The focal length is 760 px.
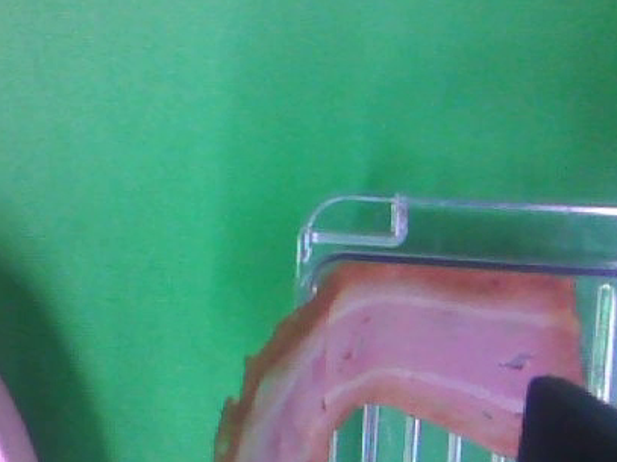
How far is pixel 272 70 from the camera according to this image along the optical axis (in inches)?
7.98

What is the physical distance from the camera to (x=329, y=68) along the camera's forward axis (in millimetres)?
201

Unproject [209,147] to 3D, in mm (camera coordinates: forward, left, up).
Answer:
(206, 27, 23)

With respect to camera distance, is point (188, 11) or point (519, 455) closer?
point (519, 455)

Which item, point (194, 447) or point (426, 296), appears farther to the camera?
point (194, 447)

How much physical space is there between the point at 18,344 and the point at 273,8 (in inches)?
4.71

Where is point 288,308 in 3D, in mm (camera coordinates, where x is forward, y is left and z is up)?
(208, 5, -21)

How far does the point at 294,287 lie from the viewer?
0.205 metres

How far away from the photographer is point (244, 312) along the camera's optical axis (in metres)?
0.209

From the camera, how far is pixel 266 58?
0.664ft

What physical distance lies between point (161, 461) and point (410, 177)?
107 millimetres

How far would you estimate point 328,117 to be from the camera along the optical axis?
0.203 m

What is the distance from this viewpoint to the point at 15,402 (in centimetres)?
21.5

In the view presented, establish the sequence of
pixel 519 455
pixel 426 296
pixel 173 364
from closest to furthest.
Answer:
pixel 519 455
pixel 426 296
pixel 173 364

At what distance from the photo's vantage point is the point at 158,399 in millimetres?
214

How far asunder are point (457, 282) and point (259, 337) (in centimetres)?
5.6

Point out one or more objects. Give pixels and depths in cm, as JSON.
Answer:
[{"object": "bacon", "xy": [422, 352], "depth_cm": 19.2}]

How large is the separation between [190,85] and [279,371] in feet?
0.333
